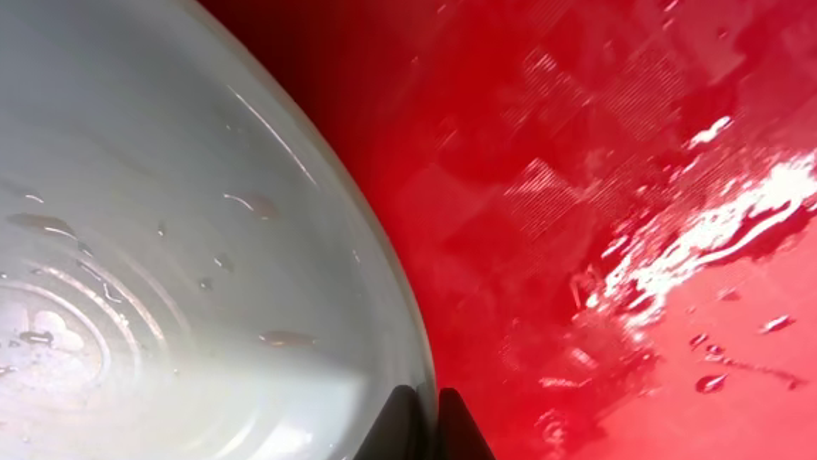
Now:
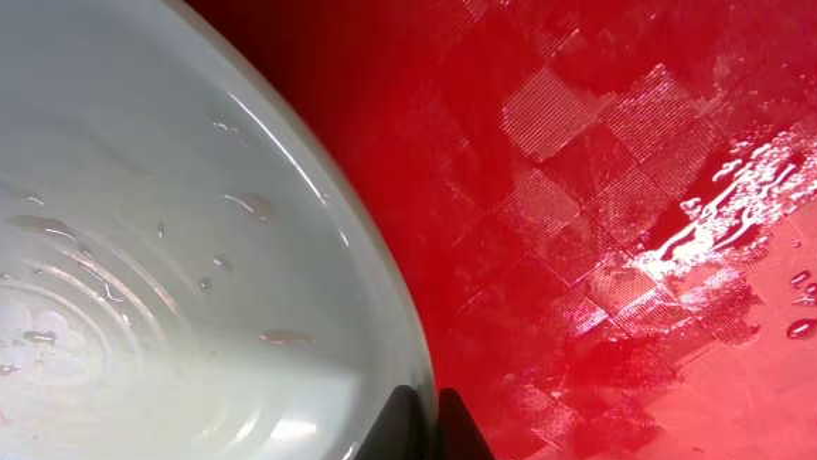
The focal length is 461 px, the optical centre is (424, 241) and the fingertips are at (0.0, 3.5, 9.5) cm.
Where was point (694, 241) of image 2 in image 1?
[596, 307]
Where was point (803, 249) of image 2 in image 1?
[698, 314]
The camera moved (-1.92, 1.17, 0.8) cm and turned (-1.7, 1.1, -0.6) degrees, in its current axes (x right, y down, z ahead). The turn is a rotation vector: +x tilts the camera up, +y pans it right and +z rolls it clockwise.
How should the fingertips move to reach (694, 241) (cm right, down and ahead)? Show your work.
In image 1: (596, 307)
Lens distortion: small
Corrected for the turn = (596, 307) rotated by (1.7, -1.1, 0.6) degrees = (585, 294)
Parallax in x = 585 - 694 = -109 px
Pixels from centre = 585 - 424 = 161 px
Depth = (focal length * move right - pixels from centre * move ahead) / parallax = (461 * (-1.92) - 161 * 0.8) / (-109) = (-885.12 - 128.8) / (-109) = -1013.92 / (-109) = 9.3 cm
Right of the camera = (x - centre x) * depth / focal length = (694 - 424) * 9.3 / 461 = 5.4 cm
Down from the camera = (y - centre y) * depth / focal length = (241 - 241) * 9.3 / 461 = 0.0 cm
Offset = (right, down, depth) - fingertips = (5.4, 0.0, 9.3) - (0.0, 3.5, 9.5) = (5.4, -3.5, -0.2) cm
Would the fingertips close on that exact spot? no
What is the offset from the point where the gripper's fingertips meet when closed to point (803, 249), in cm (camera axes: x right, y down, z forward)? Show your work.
In image 1: (698, 314)
Lens distortion: small
Corrected for the turn = (698, 314) rotated by (1.7, -1.1, 0.6) degrees = (684, 302)
Parallax in x = 684 - 803 = -119 px
Pixels from centre = 684 - 424 = 260 px
Depth = (focal length * move right - pixels from centre * move ahead) / parallax = (461 * (-1.92) - 260 * 0.8) / (-119) = (-885.12 - 208) / (-119) = -1093.12 / (-119) = 9.2 cm
Right of the camera = (x - centre x) * depth / focal length = (803 - 424) * 9.2 / 461 = 7.6 cm
Down from the camera = (y - centre y) * depth / focal length = (249 - 241) * 9.2 / 461 = 0.2 cm
Offset = (right, down, depth) - fingertips = (7.6, 0.2, 9.2) - (0.0, 3.5, 9.5) = (7.6, -3.3, -0.3) cm
Would the fingertips close on that exact spot? no
